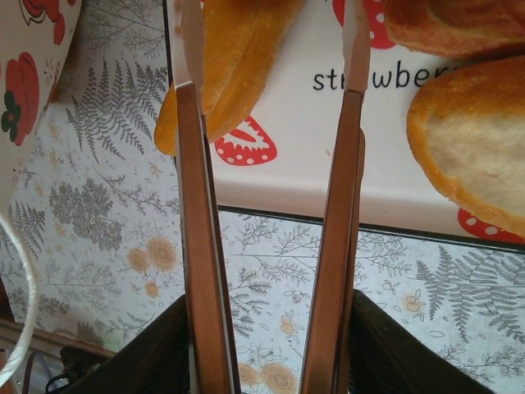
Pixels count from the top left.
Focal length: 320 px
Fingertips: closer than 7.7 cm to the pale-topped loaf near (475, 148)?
no
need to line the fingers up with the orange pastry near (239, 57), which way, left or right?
left
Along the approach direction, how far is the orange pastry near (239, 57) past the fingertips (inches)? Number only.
5.8
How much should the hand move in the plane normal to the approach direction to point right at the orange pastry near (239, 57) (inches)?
0.7 to the left, 2.4 up
